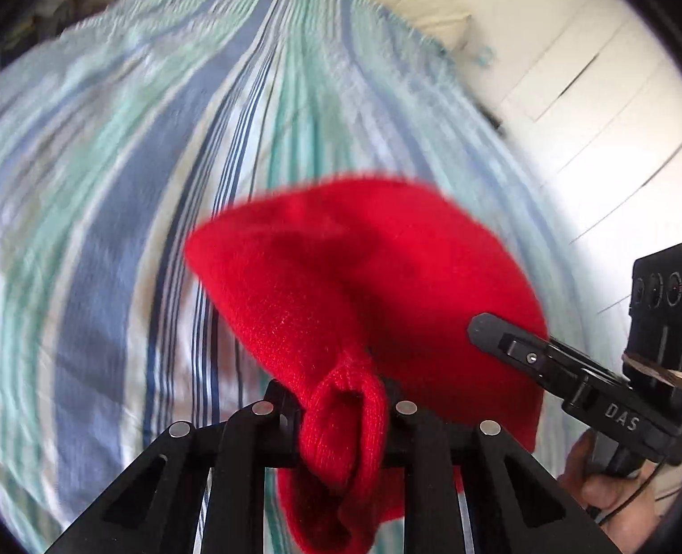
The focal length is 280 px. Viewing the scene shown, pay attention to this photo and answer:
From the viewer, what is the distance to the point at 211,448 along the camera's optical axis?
0.066m

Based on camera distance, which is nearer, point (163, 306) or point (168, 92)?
point (163, 306)

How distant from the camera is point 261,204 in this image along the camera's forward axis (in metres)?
0.187

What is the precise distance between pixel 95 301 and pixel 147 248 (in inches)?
2.08

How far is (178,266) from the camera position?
167 mm

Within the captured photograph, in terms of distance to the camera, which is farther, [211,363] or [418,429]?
[211,363]

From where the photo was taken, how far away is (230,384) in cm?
14.9

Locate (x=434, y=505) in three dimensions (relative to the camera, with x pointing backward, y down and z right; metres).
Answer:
(-0.045, 0.051, 0.022)

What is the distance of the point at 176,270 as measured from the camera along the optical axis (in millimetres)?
165

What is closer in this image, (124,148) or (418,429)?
(418,429)

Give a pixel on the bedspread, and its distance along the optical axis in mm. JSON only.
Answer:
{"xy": [112, 211], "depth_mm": 160}

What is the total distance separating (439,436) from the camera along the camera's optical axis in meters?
0.068

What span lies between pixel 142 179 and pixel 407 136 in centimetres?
38.3

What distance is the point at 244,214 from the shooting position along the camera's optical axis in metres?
0.177

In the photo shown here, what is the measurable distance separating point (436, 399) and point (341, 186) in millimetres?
177

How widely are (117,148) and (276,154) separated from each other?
0.547 ft

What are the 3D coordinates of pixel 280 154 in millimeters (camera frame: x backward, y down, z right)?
(-266, -128, -62)

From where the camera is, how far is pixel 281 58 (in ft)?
1.281
